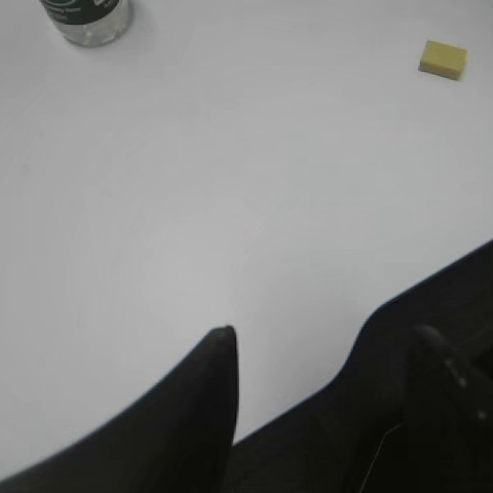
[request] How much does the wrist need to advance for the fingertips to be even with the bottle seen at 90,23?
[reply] 299 millimetres
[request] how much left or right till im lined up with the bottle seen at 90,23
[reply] 164 millimetres left
